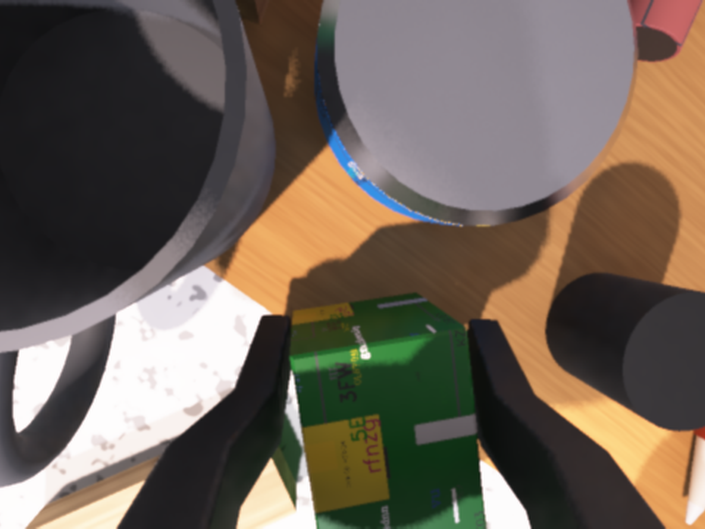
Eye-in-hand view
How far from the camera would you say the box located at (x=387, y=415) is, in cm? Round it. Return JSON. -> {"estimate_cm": 11}
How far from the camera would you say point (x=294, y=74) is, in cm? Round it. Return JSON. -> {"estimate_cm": 15}
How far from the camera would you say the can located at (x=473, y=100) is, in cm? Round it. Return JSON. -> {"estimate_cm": 12}
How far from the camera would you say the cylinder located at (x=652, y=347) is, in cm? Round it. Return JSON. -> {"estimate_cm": 13}
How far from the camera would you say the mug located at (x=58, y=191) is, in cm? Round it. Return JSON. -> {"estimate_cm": 14}
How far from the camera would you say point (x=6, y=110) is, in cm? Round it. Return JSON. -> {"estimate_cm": 14}
